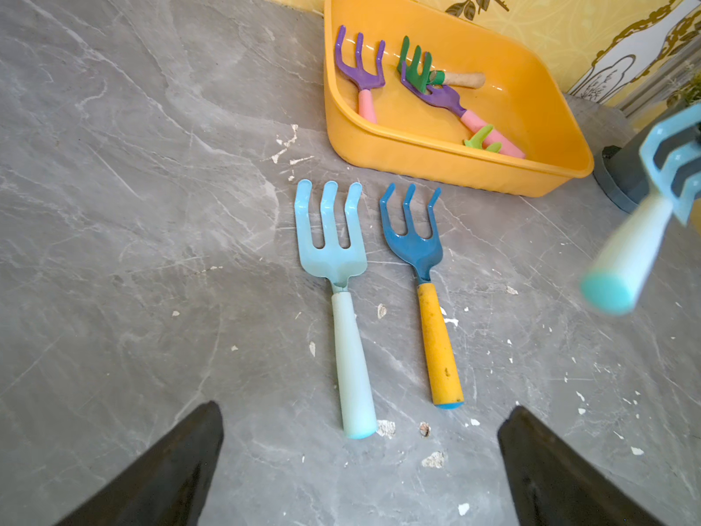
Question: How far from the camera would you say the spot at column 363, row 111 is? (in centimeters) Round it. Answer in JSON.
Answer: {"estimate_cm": 35}

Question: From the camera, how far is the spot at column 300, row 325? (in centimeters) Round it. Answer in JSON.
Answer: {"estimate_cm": 25}

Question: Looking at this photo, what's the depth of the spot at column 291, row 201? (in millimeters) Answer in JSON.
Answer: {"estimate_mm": 293}

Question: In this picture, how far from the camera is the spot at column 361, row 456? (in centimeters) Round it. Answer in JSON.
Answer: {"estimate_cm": 23}

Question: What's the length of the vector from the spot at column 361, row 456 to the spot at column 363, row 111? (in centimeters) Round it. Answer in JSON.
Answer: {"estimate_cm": 33}

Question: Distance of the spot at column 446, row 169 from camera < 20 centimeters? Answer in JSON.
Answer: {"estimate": false}

